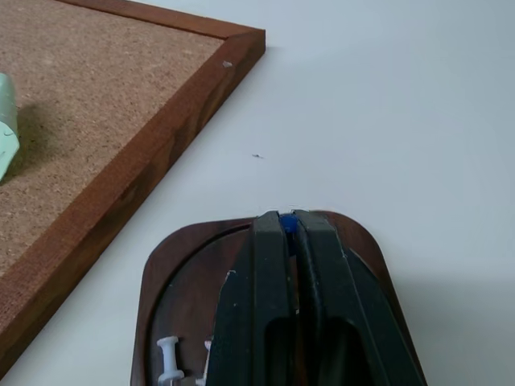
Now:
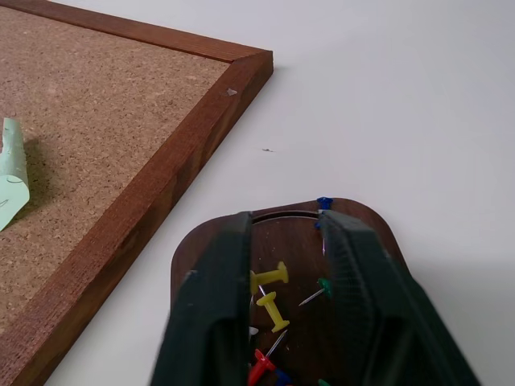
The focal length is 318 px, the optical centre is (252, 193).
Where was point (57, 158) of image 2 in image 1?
[55, 121]
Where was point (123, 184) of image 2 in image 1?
[122, 144]
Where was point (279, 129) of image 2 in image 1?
[272, 100]
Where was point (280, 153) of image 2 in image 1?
[273, 121]
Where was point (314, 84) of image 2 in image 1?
[304, 61]
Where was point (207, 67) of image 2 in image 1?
[202, 43]
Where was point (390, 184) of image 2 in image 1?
[376, 148]
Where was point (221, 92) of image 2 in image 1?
[217, 64]
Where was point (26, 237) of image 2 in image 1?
[24, 191]
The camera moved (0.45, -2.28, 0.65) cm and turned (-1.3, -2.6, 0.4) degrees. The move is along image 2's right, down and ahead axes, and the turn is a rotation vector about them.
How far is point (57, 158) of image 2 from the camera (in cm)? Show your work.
Match in image 1: (55, 121)
Lens distortion: small
Corrected for the turn = (55, 121) rotated by (1.3, 2.6, -0.4) degrees = (73, 117)
Disparity in y = 117 - 158 = -41 px
Pixels from centre = 117 - 193 = -76 px
Depth = (focal length × move down - pixels from centre × move ahead) / disparity = (318 × (-2.28) - (-76) × 0.65) / (-41) = (-725.04 - (-49.4)) / (-41) = -675.64 / (-41) = 16.5 cm
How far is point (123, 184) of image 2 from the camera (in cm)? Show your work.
Match in image 1: (122, 144)
Lens distortion: small
Corrected for the turn = (122, 144) rotated by (1.3, 2.6, -0.4) degrees = (138, 138)
Disparity in y = 138 - 184 = -46 px
Pixels from centre = 138 - 193 = -55 px
Depth = (focal length × move down - pixels from centre × move ahead) / disparity = (318 × (-2.28) - (-55) × 0.65) / (-46) = (-725.04 - (-35.75)) / (-46) = -689.29 / (-46) = 15.0 cm
